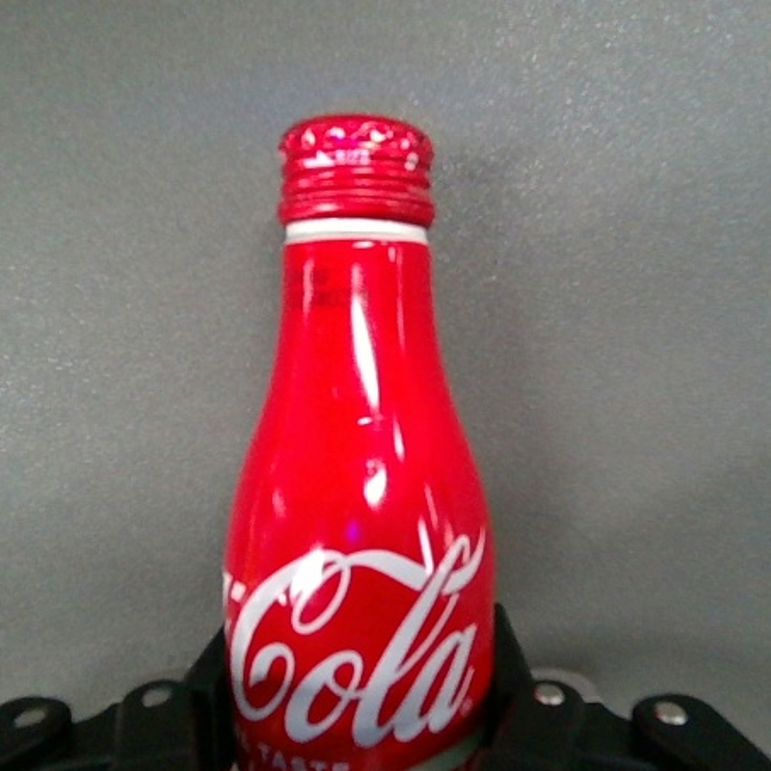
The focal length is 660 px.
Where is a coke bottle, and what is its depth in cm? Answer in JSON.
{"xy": [358, 560], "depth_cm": 10.5}
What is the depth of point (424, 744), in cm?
11.1
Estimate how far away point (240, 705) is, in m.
0.113
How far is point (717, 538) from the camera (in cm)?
15.4
